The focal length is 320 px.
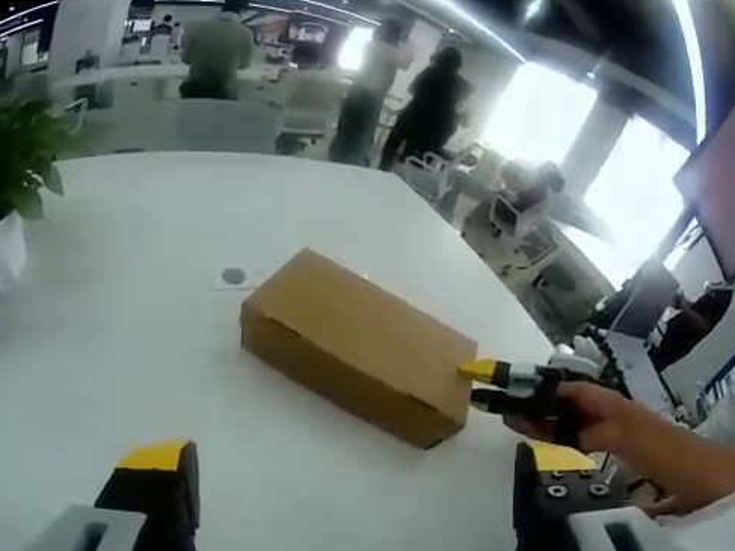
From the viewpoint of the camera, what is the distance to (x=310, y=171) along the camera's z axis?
963 millimetres

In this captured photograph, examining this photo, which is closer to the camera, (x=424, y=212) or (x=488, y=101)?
(x=424, y=212)

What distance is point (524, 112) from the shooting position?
4160 mm

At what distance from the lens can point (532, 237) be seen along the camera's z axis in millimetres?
2350

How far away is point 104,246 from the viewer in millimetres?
433

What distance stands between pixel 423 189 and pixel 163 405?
287.0cm

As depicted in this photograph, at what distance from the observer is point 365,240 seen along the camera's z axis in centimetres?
74.3

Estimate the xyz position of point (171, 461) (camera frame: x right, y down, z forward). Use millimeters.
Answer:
(-64, 59, 76)

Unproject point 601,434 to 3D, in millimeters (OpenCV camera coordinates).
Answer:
(269, 168, 254)

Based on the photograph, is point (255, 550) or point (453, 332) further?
point (453, 332)

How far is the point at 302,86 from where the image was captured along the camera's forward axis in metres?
1.923

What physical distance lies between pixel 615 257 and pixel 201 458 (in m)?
3.562

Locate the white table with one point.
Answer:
(77, 379)

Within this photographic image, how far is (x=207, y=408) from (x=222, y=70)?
2.664 m

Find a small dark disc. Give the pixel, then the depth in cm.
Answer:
(233, 277), 50.0 cm

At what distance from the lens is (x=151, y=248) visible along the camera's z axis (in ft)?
1.562

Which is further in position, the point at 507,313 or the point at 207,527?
the point at 507,313

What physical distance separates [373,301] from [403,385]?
0.135 meters

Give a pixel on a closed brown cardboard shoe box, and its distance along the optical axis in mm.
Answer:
(356, 341), 371 mm

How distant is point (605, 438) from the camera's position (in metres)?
0.248
